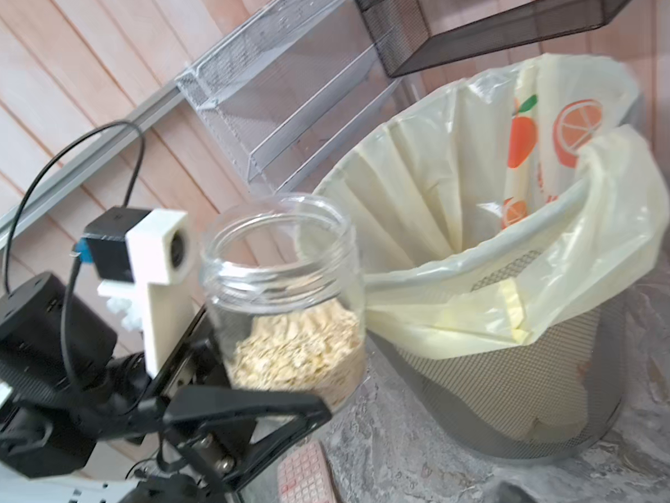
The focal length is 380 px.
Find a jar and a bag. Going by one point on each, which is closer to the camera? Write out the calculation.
Jar: at (284, 302), depth ≈ 17.9 cm
Bag: at (475, 199), depth ≈ 42.0 cm
Depths: 17.9 < 42.0
Closer to the camera: jar
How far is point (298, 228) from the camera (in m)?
0.221
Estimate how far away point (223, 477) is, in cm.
21.0
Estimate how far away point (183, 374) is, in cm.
23.0
